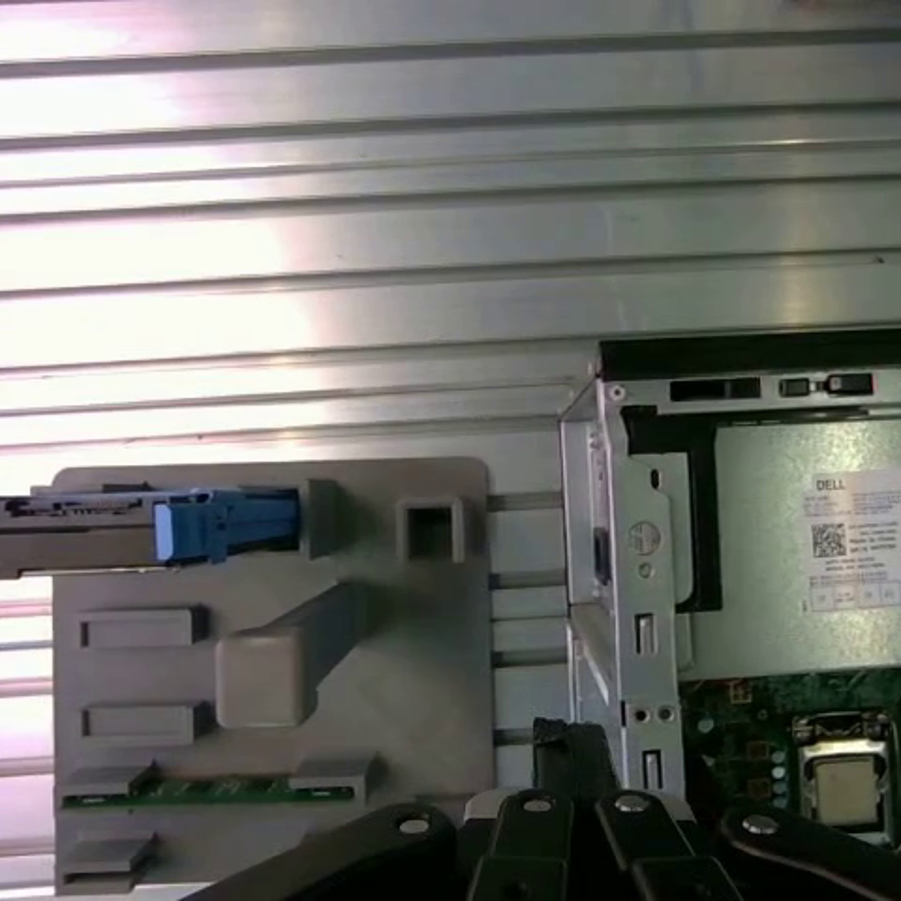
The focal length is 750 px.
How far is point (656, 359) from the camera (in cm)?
21.4
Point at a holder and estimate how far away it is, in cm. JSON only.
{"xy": [284, 657], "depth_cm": 23.2}
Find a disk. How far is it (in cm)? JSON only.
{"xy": [91, 532], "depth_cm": 22.2}
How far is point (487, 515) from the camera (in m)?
0.38
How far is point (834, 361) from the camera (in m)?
0.22
